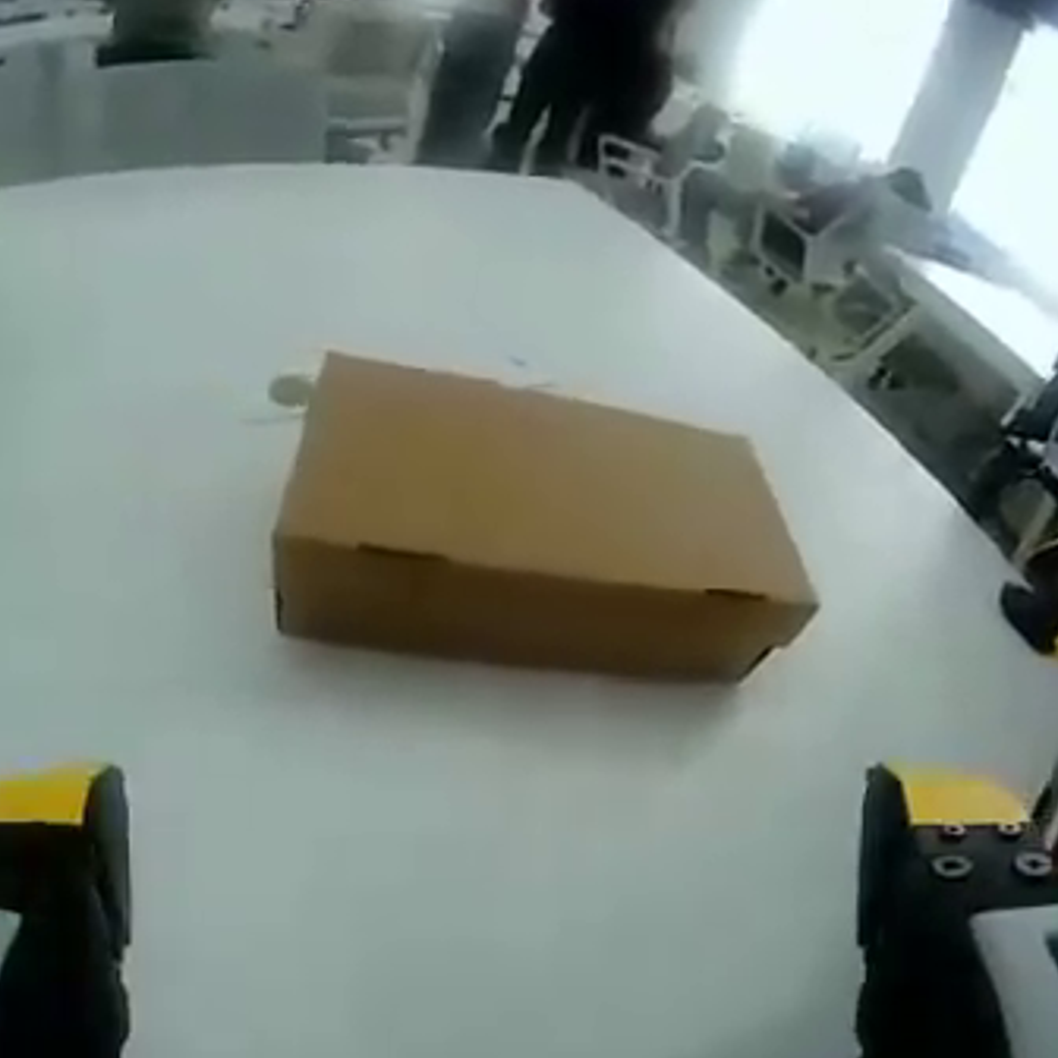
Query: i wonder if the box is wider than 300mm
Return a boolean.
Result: False
